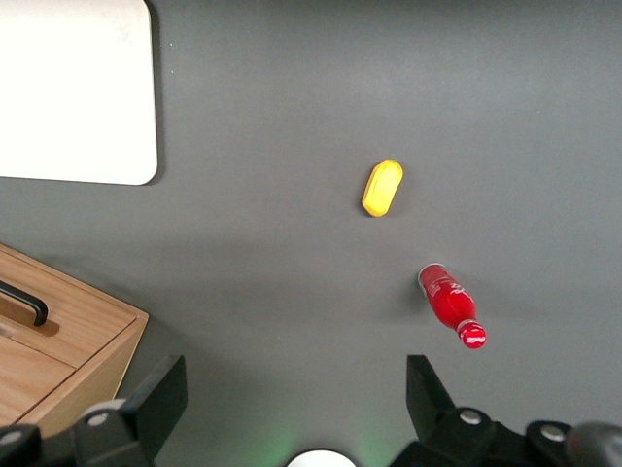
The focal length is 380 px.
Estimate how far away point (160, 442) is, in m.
0.12
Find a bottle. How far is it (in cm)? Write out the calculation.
Location: (450, 305)
Opposite edges: (439, 318), (467, 293)
Apparent size = √((467 − 439)² + (318 − 293)²) = 38 px
True size ≈ 4.9 cm
Depth = focal length × true size ÷ apparent size = 380 × 4.9 ÷ 38 = 49.0 cm
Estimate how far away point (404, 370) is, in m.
0.64
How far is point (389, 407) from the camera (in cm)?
66.2
